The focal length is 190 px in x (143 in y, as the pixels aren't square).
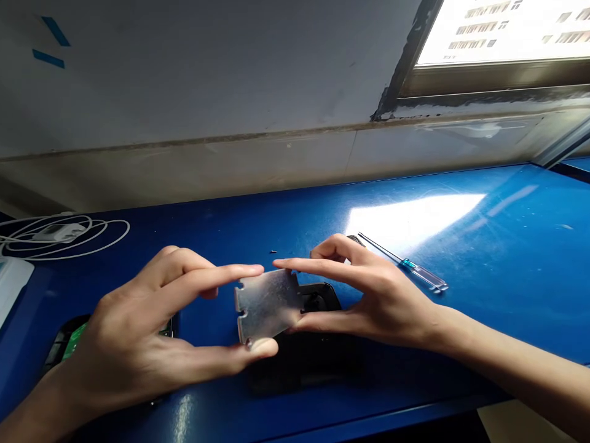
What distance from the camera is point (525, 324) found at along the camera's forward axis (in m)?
0.222

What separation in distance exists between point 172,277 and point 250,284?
4.7cm

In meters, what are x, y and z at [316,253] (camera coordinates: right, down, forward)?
(0.019, 0.040, 0.182)

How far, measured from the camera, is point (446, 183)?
427 millimetres

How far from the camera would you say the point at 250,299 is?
123 mm

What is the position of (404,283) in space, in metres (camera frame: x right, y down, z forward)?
(0.082, 0.062, 0.153)

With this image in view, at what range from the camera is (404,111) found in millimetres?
369

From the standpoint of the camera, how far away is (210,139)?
0.326 m

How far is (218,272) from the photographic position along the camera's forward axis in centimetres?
11.3

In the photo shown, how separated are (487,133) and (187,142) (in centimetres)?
86.7

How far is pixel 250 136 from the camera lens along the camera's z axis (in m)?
0.337

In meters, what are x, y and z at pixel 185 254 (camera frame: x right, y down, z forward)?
(-0.068, 0.027, 0.115)

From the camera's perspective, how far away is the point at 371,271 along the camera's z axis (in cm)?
15.3

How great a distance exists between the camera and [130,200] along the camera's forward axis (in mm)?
388
